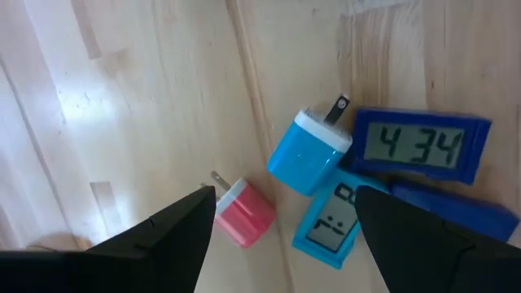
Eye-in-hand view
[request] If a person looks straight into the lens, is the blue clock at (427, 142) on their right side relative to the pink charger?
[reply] No
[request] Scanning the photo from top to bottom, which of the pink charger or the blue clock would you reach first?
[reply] The blue clock
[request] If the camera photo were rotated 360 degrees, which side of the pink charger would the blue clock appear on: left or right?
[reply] Right
